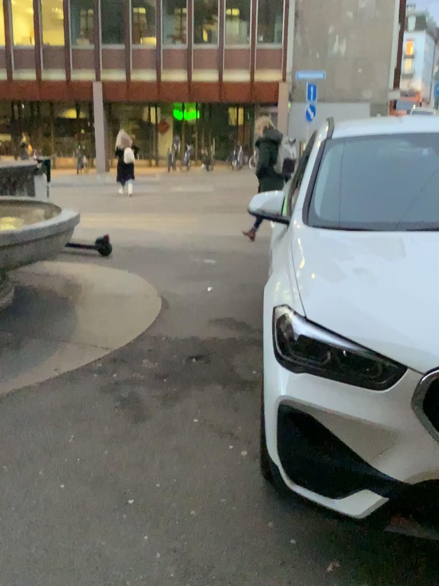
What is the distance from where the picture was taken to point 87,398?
144 inches

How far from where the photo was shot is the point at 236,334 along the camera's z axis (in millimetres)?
4773

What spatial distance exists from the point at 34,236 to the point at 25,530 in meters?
2.75

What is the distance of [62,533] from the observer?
242 centimetres

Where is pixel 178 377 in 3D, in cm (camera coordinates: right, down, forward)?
(-25, 51, 397)

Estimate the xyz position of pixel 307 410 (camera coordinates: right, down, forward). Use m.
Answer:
(0.29, 0.39, 2.19)

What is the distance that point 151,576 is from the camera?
2.20 meters

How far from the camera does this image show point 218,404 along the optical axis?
359 cm

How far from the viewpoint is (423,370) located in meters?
2.02

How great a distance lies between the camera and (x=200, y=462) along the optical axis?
2963mm

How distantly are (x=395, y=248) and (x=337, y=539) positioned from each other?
3.81 feet

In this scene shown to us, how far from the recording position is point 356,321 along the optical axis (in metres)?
2.18

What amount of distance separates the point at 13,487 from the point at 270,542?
111 centimetres

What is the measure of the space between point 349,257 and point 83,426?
1616 millimetres

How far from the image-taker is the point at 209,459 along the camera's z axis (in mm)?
2991

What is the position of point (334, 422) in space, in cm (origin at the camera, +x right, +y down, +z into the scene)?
(38, 42, 214)
